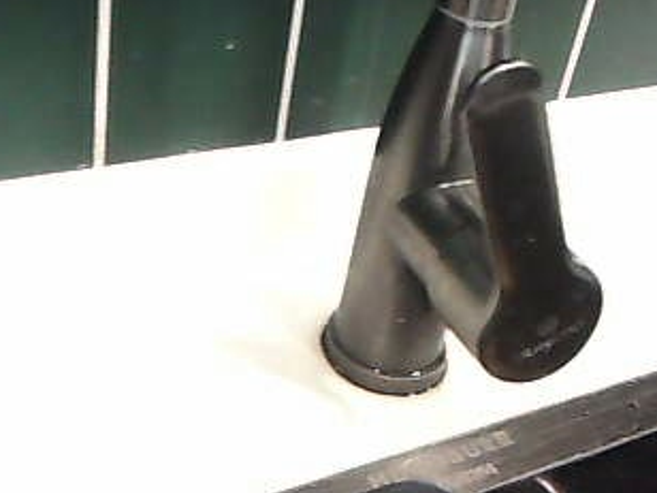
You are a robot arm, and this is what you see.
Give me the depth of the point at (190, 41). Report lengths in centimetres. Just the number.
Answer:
34.9
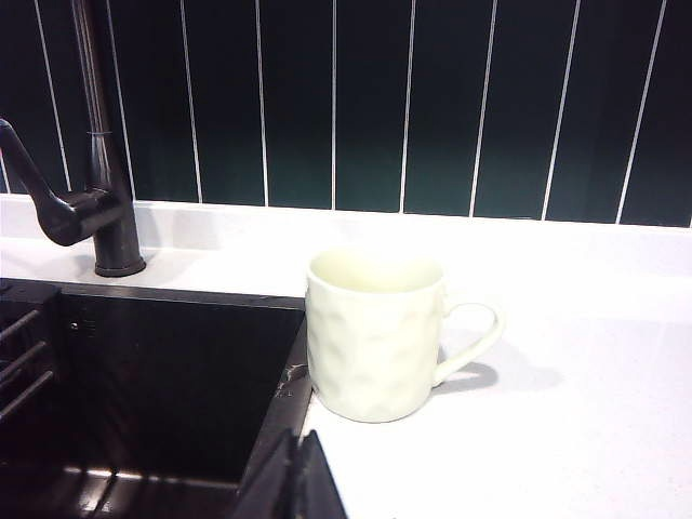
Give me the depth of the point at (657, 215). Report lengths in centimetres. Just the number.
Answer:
52.7
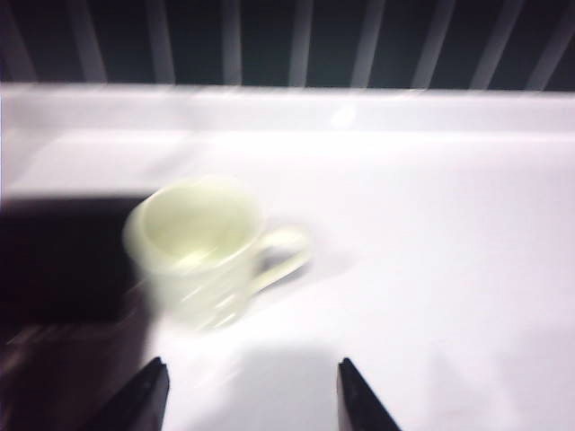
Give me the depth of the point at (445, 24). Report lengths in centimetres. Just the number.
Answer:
46.0
